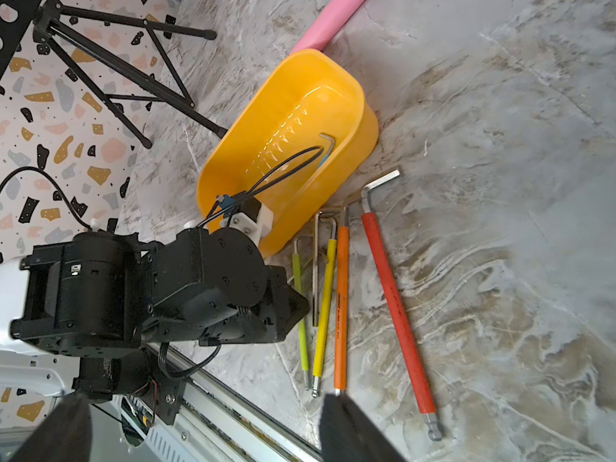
ok so the surface at (173, 251) and the red hex key at (399, 313), which one is further away from the camera in this shot
A. the red hex key at (399, 313) B. the surface at (173, 251)
Answer: A. the red hex key at (399, 313)
Of the surface at (27, 272) and the yellow hex key at (325, 313), which lies nearer to the camera?
A. the yellow hex key at (325, 313) B. the surface at (27, 272)
Answer: B. the surface at (27, 272)
Which is farther out, the surface at (551, 407) or the green hex key at (304, 347)?
A. the green hex key at (304, 347) B. the surface at (551, 407)
Answer: A. the green hex key at (304, 347)
Estimate depth: the surface at (63, 448).
A. 7.1 centimeters B. 2.4 centimeters C. 4.1 centimeters D. 12.1 centimeters
Answer: A. 7.1 centimeters
Measure the straight-line distance from the surface at (173, 251) to the red hex key at (399, 313).
A. 7.5 centimeters B. 13.2 centimeters C. 23.0 centimeters D. 40.1 centimeters
Answer: C. 23.0 centimeters
Can you tell how much farther the camera is from the surface at (127, 43) than from the surface at (400, 378)?
A. 38.1 centimeters B. 76.3 centimeters
Answer: A. 38.1 centimeters
Could you work out the distance between the surface at (27, 272) and the yellow hex key at (325, 313)?
A. 46.1 centimeters B. 30.3 centimeters
Answer: B. 30.3 centimeters
